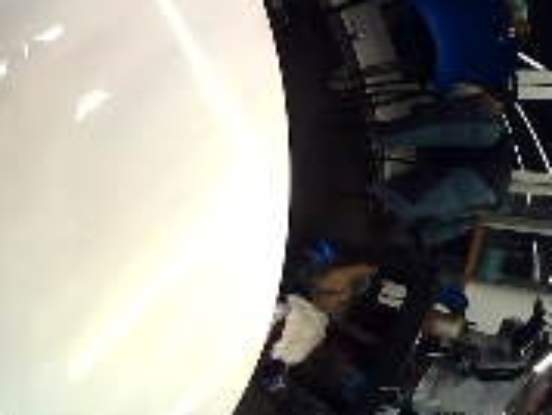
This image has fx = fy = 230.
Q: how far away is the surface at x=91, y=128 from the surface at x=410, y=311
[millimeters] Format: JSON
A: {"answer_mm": 1013}
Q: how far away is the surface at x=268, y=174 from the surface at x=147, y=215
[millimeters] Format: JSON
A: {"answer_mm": 99}
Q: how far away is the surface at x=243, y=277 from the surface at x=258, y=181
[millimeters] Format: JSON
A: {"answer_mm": 78}
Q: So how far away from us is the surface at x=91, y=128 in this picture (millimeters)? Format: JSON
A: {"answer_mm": 90}
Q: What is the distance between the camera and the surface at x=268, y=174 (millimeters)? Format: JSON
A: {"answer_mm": 185}
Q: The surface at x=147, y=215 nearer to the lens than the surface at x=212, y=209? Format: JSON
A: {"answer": true}
